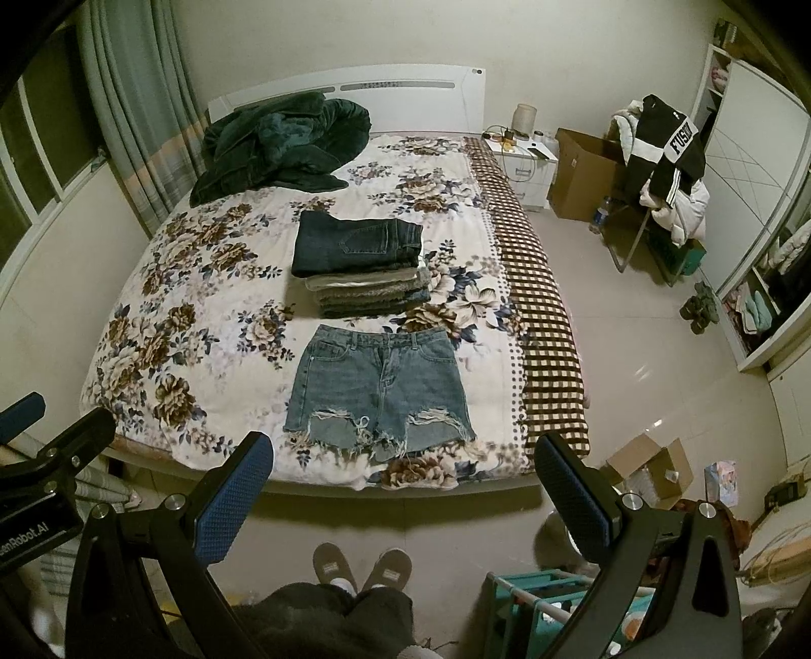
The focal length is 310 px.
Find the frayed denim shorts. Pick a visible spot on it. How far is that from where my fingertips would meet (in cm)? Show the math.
Where the fingertips would meet: pixel (405, 429), depth ≈ 12.9 cm
Frayed denim shorts: pixel (386, 394), depth ≈ 74.5 cm
Ahead = object depth - fingertip depth = 74.5 - 12.9 = 61.6 cm
Right of the fingertips ≈ -3.9 cm
Down from the fingertips ≈ 8.7 cm
Distance = √(ahead² + right² + down²) = √(61.6² + (-3.9)² + 8.7²) = 62.3 cm
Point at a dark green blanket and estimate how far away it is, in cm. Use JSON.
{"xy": [288, 143], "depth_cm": 116.3}
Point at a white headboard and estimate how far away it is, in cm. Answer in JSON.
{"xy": [404, 97], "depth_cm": 149.4}
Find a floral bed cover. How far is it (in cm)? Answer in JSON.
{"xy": [209, 328], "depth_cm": 85.0}
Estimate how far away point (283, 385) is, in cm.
76.6
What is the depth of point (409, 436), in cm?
70.2
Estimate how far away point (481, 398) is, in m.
0.74
